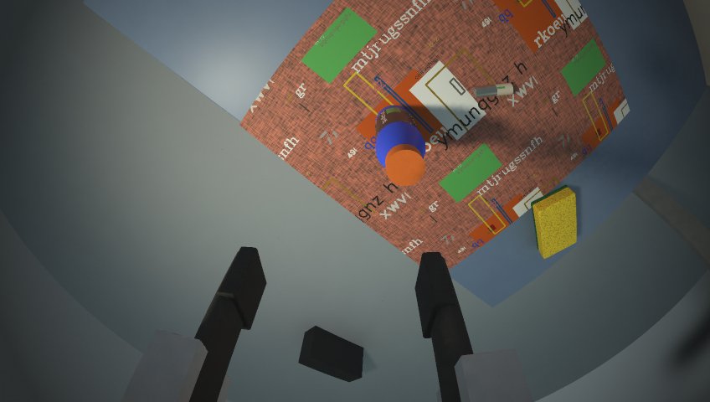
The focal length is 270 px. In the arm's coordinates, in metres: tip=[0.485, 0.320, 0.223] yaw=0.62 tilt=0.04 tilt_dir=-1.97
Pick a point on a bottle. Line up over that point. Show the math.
Bottle: pixel (399, 146)
Going straight down, the gripper lands at: (361, 129)
Gap right in the picture: about 0.035 m
Gap up in the picture: about 0.024 m (as if seen from straight overhead; perspective puts the point's pixel below the landing spot)
Picture right, in the arm's axes = (cos(yaw), sin(yaw)) = (cos(0.62), sin(0.62)) = (0.814, 0.581)
Picture up, in the arm's axes = (-sin(yaw), cos(yaw)) = (-0.581, 0.814)
Move = gap right * picture right + gap up * picture up = 0.035 * (0.814, 0.581) + 0.024 * (-0.581, 0.814) = (0.015, 0.040) m
New position = tip + move = (0.485, 0.320) + (0.015, 0.040) = (0.500, 0.360) m
Length of the move = sqrt(0.015^2 + 0.040^2) = 0.043 m
Lined up to begin with (within 0.02 m)? 0.043 >= 0.02, so no
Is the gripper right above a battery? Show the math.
Battery: pixel (492, 90)
Going straight down, the gripper lands at: (361, 129)
Gap right in the picture: about 0.153 m
Gap up in the picture: about 0.063 m
Picture right, in the arm's axes = (cos(yaw), sin(yaw)) = (cos(0.62), sin(0.62)) = (0.814, 0.581)
Picture up, in the arm's axes = (-sin(yaw), cos(yaw)) = (-0.581, 0.814)
Move = gap right * picture right + gap up * picture up = 0.153 * (0.814, 0.581) + 0.063 * (-0.581, 0.814) = (0.088, 0.140) m
New position = tip + move = (0.485, 0.320) + (0.088, 0.140) = (0.573, 0.460) m
Length of the move = sqrt(0.088^2 + 0.140^2) = 0.165 m
Lined up (within 0.02 m)? 0.165 >= 0.02, so no
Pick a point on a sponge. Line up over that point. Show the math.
Sponge: pixel (555, 221)
Going straight down, the gripper lands at: (361, 129)
Gap right in the picture: about 0.300 m
Gap up in the picture: about -0.107 m
Picture right, in the arm's axes = (cos(yaw), sin(yaw)) = (cos(0.62), sin(0.62)) = (0.814, 0.581)
Picture up, in the arm's axes = (-sin(yaw), cos(yaw)) = (-0.581, 0.814)
Move = gap right * picture right + gap up * picture up = 0.300 * (0.814, 0.581) + (-0.107) * (-0.581, 0.814) = (0.306, 0.087) m
New position = tip + move = (0.485, 0.320) + (0.306, 0.087) = (0.791, 0.407) m
Length of the move = sqrt(0.306^2 + 0.087^2) = 0.318 m
Lined up to begin with (within 0.02 m)? 0.318 >= 0.02, so no
